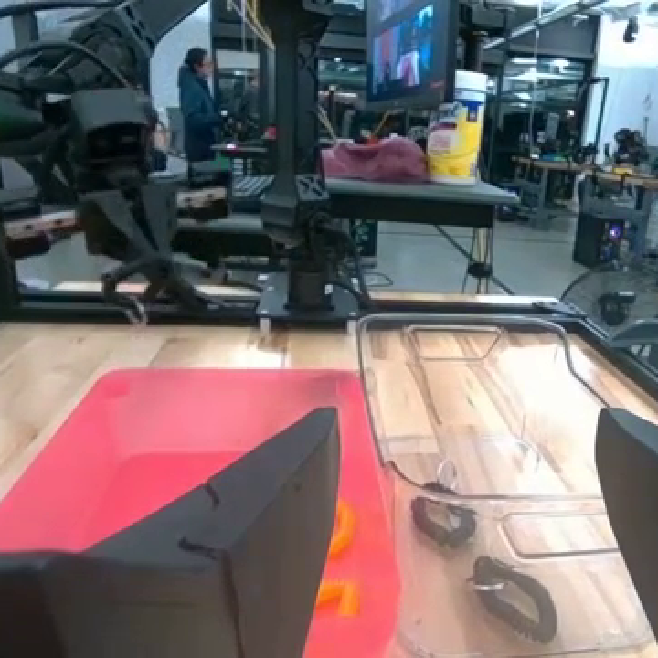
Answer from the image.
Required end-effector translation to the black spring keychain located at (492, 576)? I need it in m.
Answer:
Right: 0.036 m, down: 0.210 m, forward: 0.188 m
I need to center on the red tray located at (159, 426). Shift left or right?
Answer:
Left
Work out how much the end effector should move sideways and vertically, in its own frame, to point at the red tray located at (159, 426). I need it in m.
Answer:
Left: 0.204 m, down: 0.167 m
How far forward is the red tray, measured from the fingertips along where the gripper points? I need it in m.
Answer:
Approx. 0.294 m
